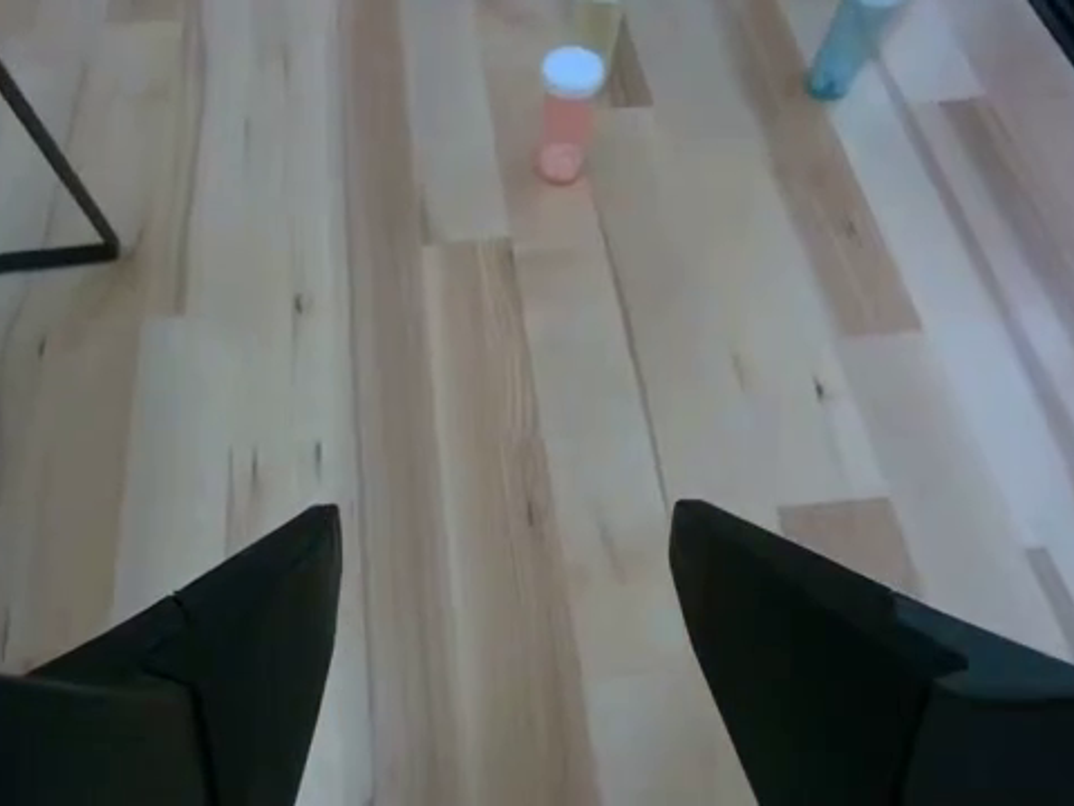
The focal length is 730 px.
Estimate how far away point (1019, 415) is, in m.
0.30
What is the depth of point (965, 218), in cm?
35.2
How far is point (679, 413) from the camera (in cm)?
31.0
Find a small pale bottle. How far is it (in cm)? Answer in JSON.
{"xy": [573, 68], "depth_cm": 31.5}
